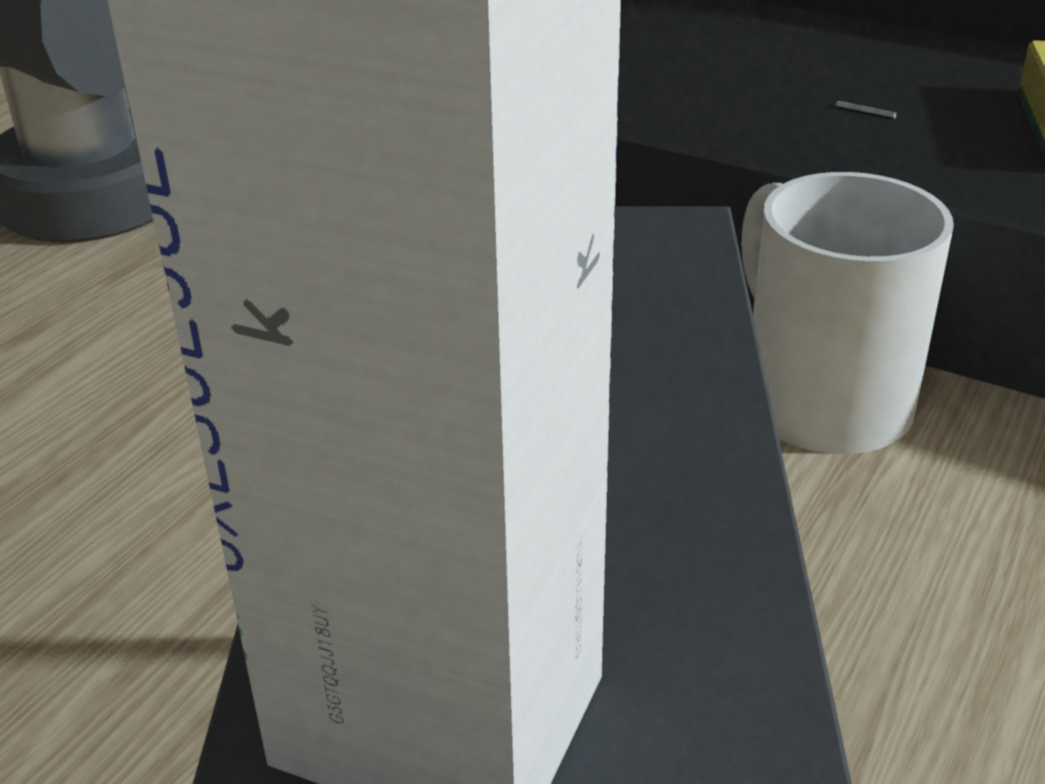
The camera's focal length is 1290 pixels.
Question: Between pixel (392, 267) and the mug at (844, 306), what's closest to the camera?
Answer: Pixel (392, 267).

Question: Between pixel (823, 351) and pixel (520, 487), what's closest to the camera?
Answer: Pixel (520, 487).

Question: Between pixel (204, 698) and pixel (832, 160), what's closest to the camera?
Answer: Pixel (204, 698).

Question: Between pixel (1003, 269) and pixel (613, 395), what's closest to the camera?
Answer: Pixel (613, 395).

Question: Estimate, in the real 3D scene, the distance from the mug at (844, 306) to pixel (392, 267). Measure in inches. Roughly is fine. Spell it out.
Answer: Fourteen inches.

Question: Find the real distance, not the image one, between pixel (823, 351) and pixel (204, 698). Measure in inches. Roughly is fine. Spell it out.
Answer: Ten inches.

